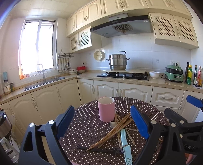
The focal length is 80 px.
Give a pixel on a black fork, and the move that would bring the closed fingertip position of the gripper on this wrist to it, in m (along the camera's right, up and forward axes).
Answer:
(101, 150), offset (-0.001, -0.198, 0.073)

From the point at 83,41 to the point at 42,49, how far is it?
3.136ft

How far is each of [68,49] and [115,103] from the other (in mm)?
1787

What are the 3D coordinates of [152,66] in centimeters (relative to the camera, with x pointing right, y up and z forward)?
(84.3, 29.9, 108.3)

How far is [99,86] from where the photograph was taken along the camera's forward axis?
3.649 feet

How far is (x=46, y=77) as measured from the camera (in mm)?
1316

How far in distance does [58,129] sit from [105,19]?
57.03 inches

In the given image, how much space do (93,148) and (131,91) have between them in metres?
0.754

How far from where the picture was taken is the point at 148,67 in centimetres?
113.2

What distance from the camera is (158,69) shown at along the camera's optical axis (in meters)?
1.034

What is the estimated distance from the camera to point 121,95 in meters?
0.945

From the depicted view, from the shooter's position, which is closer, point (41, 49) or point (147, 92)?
point (147, 92)

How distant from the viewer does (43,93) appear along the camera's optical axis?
0.871 meters

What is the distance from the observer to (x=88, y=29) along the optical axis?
124.1 centimetres

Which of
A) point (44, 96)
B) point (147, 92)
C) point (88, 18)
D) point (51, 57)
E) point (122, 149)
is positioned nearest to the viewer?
point (122, 149)

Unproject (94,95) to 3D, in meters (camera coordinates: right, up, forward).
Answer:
(-0.123, -0.160, 1.228)

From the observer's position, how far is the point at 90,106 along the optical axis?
1.691 feet

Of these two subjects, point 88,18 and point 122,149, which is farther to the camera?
point 88,18
